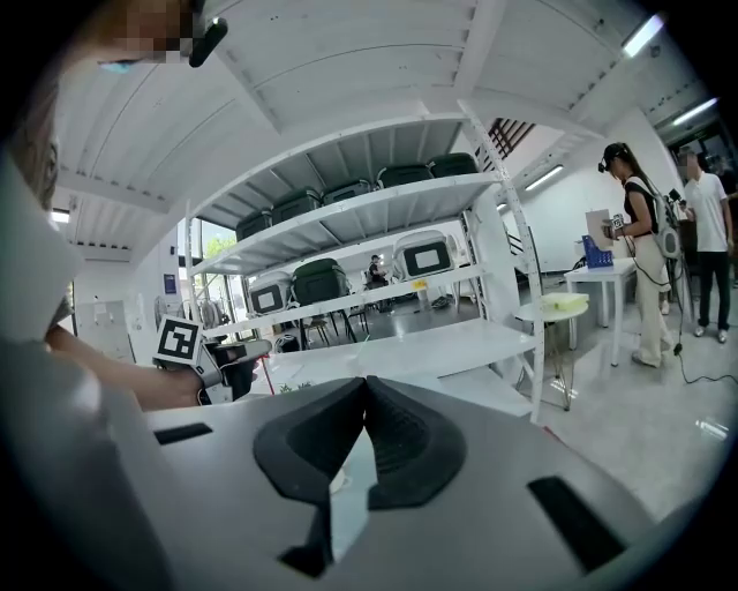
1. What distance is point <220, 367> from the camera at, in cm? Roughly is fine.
It's 22 cm away.
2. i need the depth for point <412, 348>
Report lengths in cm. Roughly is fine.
103 cm from the camera.
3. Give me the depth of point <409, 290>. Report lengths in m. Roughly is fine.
Approximately 0.73 m.
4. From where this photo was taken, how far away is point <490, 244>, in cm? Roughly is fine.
It's roughly 111 cm from the lens.
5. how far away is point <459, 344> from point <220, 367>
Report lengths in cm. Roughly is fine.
Around 104 cm.
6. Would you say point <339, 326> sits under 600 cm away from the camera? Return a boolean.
true
